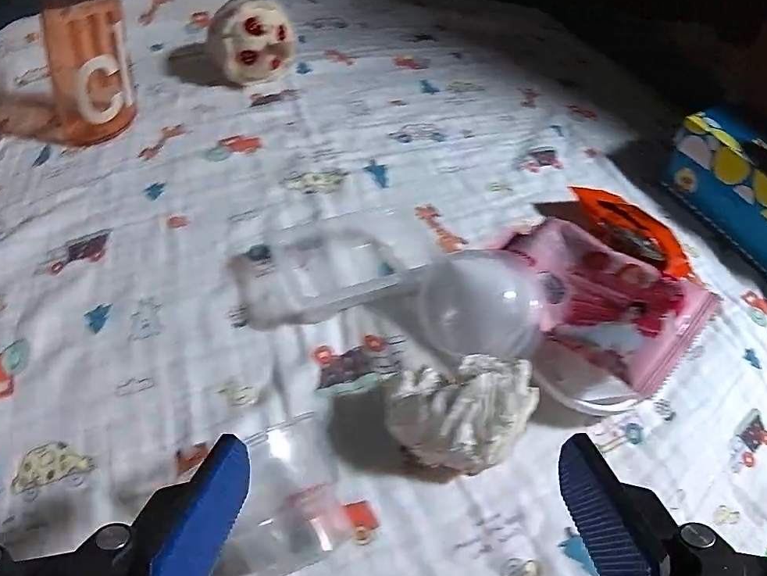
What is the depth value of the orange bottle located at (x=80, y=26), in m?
0.252 m
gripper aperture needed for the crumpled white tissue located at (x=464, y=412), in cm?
6.4 cm
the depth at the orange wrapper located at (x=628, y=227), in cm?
31.5 cm
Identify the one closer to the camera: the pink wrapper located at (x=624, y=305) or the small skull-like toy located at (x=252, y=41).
the pink wrapper
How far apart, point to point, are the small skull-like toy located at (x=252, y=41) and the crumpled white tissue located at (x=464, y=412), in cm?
36.5 cm
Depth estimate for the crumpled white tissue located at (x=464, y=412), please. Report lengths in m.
0.187 m
